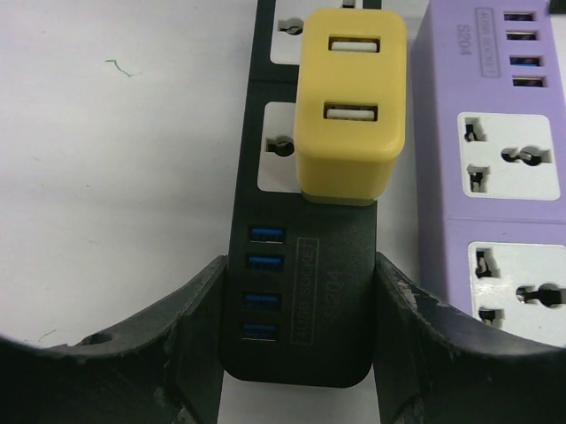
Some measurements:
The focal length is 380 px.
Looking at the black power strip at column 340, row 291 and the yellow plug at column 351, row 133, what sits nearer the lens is the yellow plug.
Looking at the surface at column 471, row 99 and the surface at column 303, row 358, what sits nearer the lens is the surface at column 303, row 358.
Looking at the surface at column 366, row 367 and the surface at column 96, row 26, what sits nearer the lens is the surface at column 366, row 367.
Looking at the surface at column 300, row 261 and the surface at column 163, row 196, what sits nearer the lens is the surface at column 300, row 261.
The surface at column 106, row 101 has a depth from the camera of 0.188 m.
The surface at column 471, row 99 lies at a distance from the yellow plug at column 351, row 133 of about 0.080 m.
